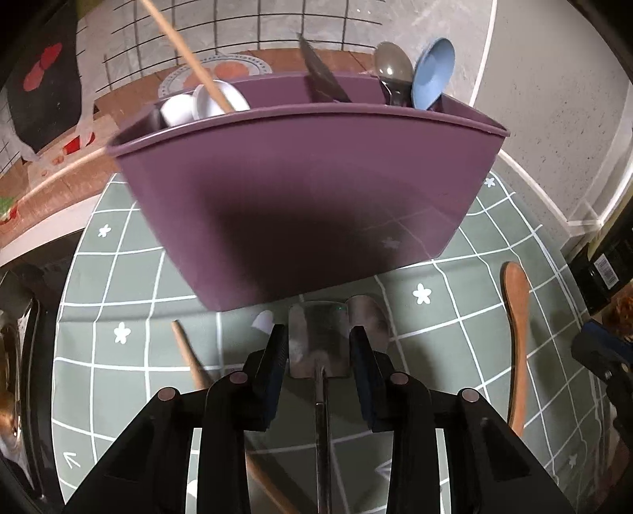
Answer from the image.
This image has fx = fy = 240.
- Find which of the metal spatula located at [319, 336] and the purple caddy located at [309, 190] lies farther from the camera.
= metal spatula
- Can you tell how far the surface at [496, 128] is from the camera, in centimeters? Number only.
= 8.0
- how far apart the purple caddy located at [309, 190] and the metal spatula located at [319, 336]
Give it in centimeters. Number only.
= 7.6
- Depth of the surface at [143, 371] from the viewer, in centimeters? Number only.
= 10.6
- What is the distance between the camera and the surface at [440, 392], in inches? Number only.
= 2.8
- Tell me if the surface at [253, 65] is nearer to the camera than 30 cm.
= yes
